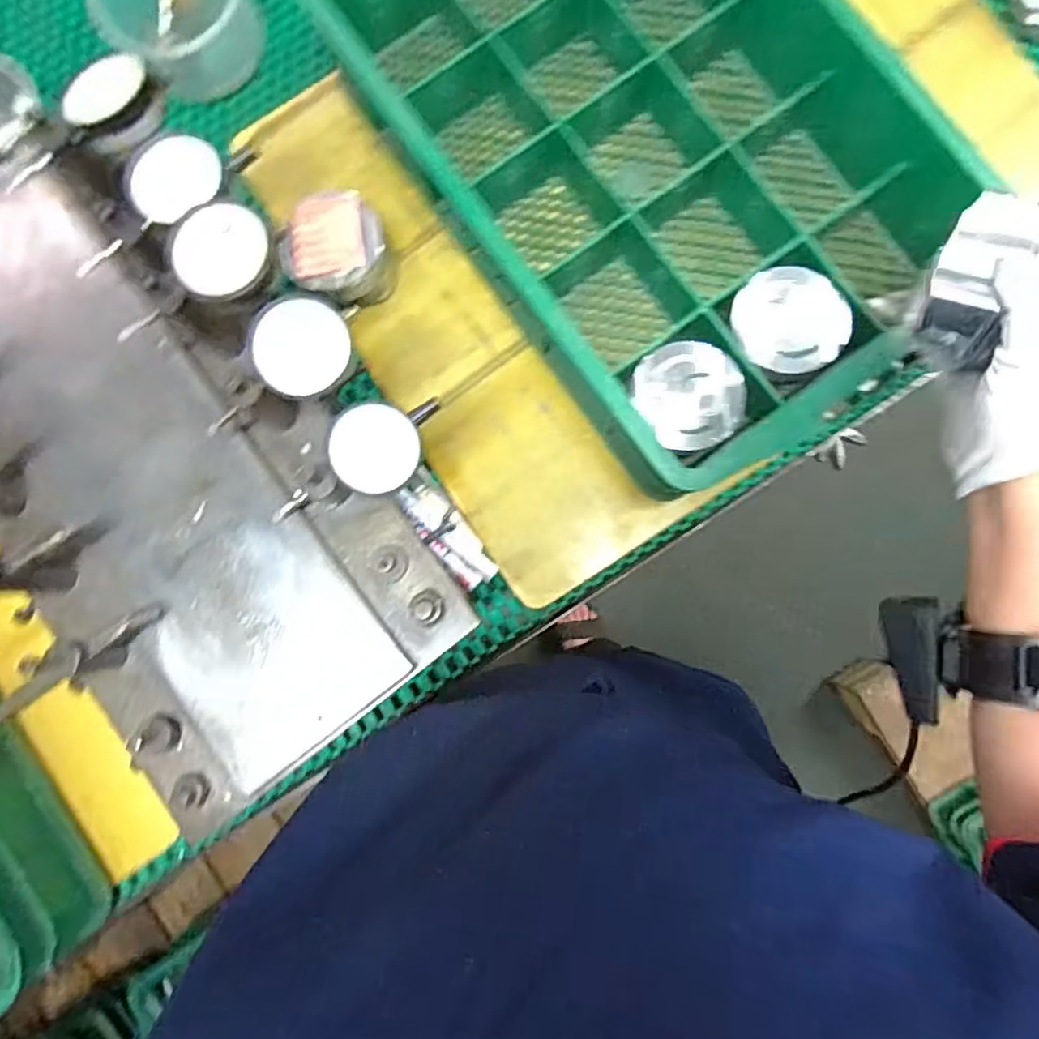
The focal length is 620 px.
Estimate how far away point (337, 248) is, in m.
0.48
